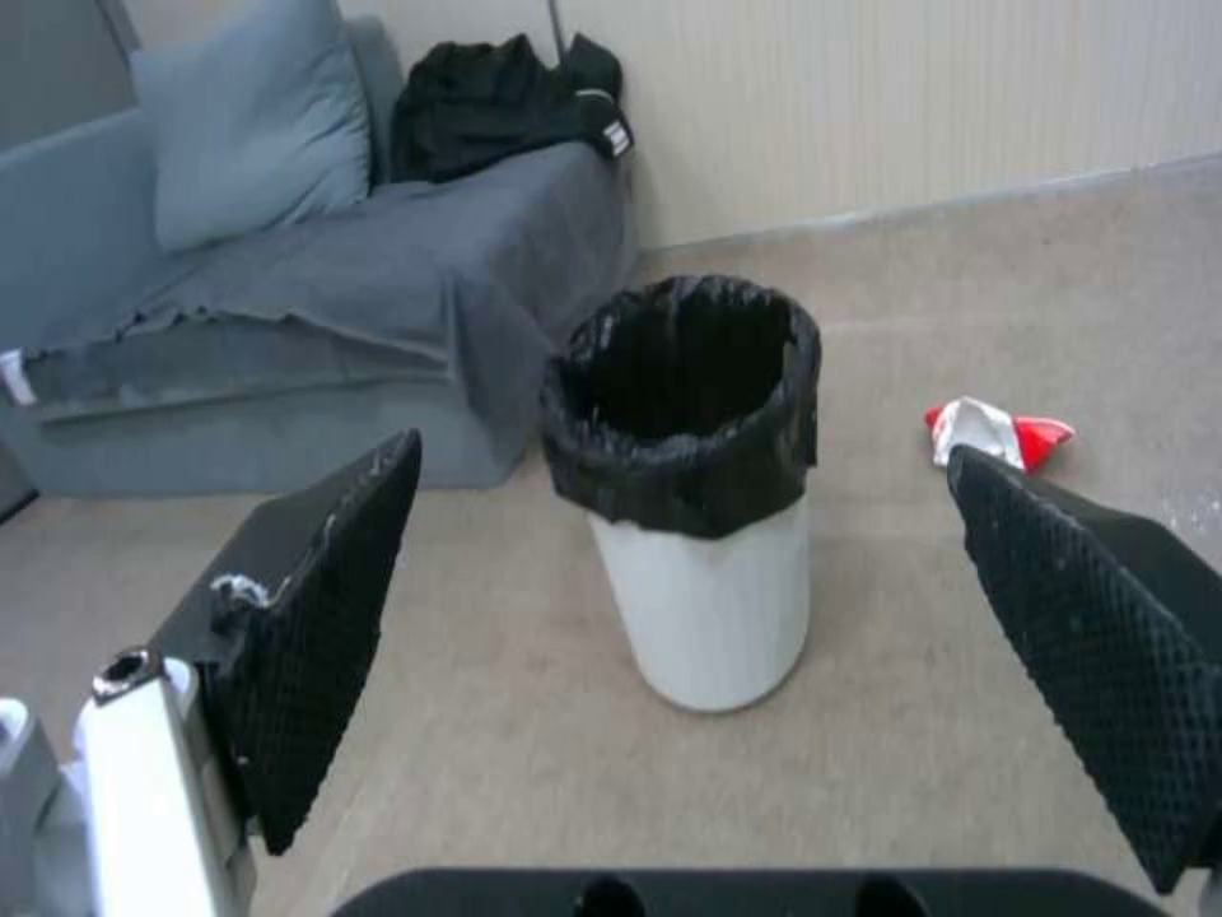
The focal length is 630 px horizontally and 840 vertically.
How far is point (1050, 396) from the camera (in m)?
0.809
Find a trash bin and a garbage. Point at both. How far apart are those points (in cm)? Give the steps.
Trash bin: at (681, 390), depth ~ 69.5 cm
Garbage: at (1025, 441), depth ~ 70.8 cm
Difference in the image plane ~ 39.3 cm
Depth difference = 70.8 - 69.5 = 1.3 cm
Straight-line distance = sqrt(difference in the image plane**2 + depth difference**2) = sqrt(39.3**2 + 1.3**2) = 39.3 cm
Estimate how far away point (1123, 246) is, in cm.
101.4
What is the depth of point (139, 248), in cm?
156.8
